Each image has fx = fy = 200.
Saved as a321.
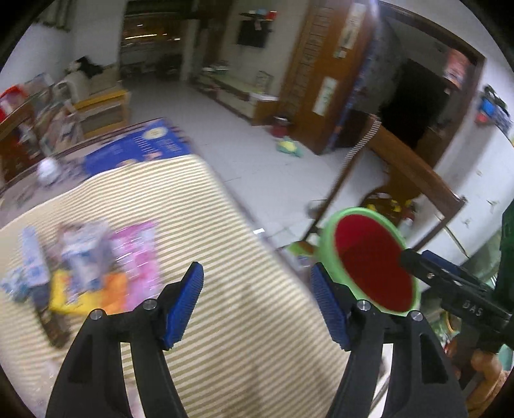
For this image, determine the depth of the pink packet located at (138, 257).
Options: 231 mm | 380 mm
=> 231 mm
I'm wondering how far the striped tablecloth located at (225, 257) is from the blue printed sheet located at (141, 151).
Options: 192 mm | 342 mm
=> 342 mm
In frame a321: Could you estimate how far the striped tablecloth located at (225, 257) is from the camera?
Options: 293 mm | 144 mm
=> 293 mm
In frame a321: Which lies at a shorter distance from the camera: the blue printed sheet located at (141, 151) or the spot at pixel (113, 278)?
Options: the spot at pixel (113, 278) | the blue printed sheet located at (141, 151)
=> the spot at pixel (113, 278)
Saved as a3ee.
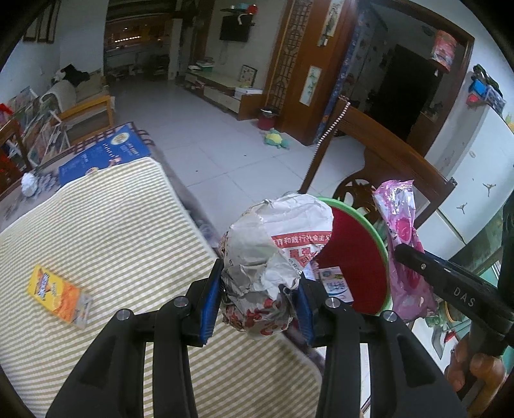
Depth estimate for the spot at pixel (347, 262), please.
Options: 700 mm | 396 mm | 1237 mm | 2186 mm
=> 396 mm
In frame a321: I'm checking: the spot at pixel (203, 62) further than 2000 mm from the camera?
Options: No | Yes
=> Yes
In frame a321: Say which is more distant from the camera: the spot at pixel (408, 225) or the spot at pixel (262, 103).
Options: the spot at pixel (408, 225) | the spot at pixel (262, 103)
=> the spot at pixel (262, 103)
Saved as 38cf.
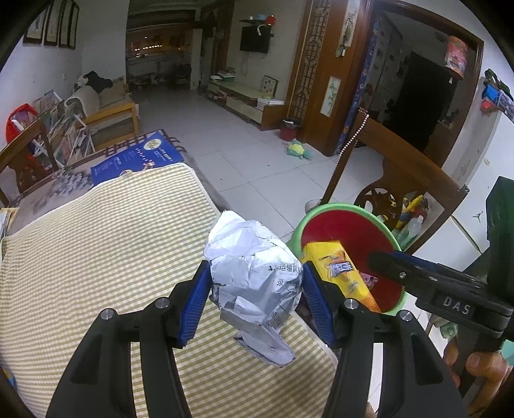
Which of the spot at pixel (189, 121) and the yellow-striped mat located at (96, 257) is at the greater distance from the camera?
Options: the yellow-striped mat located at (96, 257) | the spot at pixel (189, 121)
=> the spot at pixel (189, 121)
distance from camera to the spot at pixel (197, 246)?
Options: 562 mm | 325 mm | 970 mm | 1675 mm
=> 325 mm
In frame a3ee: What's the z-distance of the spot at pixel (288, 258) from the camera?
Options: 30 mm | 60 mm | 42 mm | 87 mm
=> 87 mm
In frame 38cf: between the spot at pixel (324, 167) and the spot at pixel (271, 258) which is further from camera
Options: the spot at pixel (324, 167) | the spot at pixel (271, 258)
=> the spot at pixel (324, 167)
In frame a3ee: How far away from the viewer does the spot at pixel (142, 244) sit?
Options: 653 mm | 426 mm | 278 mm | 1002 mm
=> 278 mm
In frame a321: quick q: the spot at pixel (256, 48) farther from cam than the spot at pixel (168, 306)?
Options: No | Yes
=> Yes
